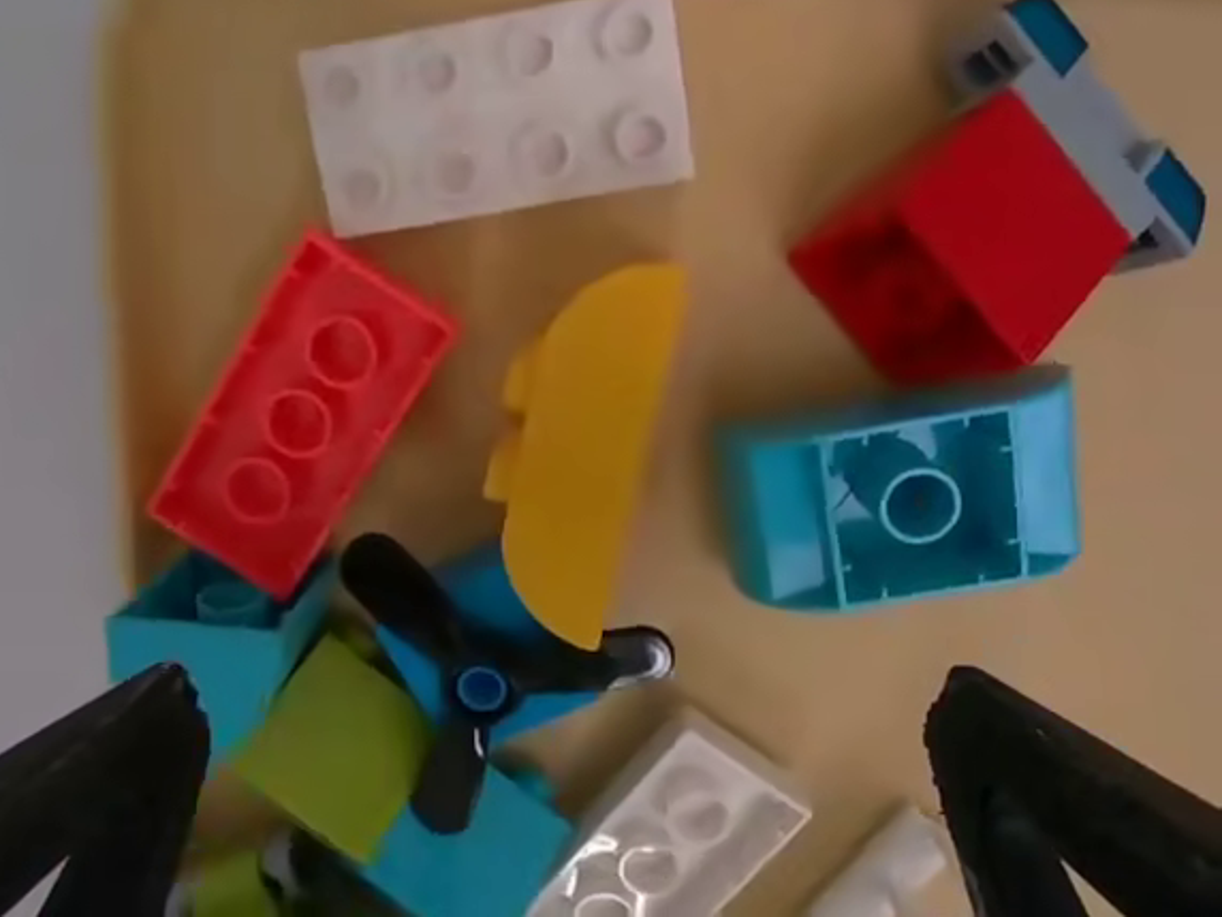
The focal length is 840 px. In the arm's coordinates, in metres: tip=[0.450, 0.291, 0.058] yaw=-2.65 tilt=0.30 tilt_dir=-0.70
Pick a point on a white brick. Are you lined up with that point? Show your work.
White brick: pixel (498, 105)
Where the gripper would land: (590, 572)
Error right in the picture: about -0.018 m
Error up in the picture: about 0.078 m
Picture right, in the arm's axes = (cos(yaw), sin(yaw)) = (cos(-2.65), sin(-2.65)) = (-0.882, -0.472)
Picture up, in the arm's axes = (-sin(yaw), cos(yaw)) = (0.472, -0.882)
Move = error right * picture right + error up * picture up = -0.018 * (-0.882, -0.472) + 0.078 * (0.472, -0.882) = (0.053, -0.060) m
Goal = tip + move = (0.450, 0.291) + (0.053, -0.060) = (0.503, 0.231) m
Distance to move = sqrt(0.053^2 + (-0.060)^2) = 0.080 m
Lined up (within 0.02 m)? 0.080 >= 0.02, so no
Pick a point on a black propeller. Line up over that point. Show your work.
Black propeller: pixel (477, 693)
Where the gripper would land: (590, 572)
Error right in the picture: about -0.021 m
Error up in the picture: about -0.027 m
Picture right, in the arm's axes = (cos(yaw), sin(yaw)) = (cos(-2.65), sin(-2.65)) = (-0.882, -0.472)
Picture up, in the arm's axes = (-sin(yaw), cos(yaw)) = (0.472, -0.882)
Move = error right * picture right + error up * picture up = -0.021 * (-0.882, -0.472) + (-0.027) * (0.472, -0.882) = (0.006, 0.034) m
Goal = tip + move = (0.450, 0.291) + (0.006, 0.034) = (0.456, 0.325) m
Distance to move = sqrt(0.006^2 + 0.034^2) = 0.035 m
Lined up before the move (within 0.02 m)? 0.035 >= 0.02, so no
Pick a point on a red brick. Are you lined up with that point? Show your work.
Red brick: pixel (298, 415)
Where the gripper would land: (590, 572)
Error right in the picture: about -0.058 m
Error up in the picture: about 0.022 m
Picture right, in the arm's axes = (cos(yaw), sin(yaw)) = (cos(-2.65), sin(-2.65)) = (-0.882, -0.472)
Picture up, in the arm's axes = (-sin(yaw), cos(yaw)) = (0.472, -0.882)
Move = error right * picture right + error up * picture up = -0.058 * (-0.882, -0.472) + 0.022 * (0.472, -0.882) = (0.062, 0.008) m
Goal = tip + move = (0.450, 0.291) + (0.062, 0.008) = (0.512, 0.299) m
Distance to move = sqrt(0.062^2 + 0.008^2) = 0.063 m
Lined up (within 0.02 m)? 0.063 >= 0.02, so no
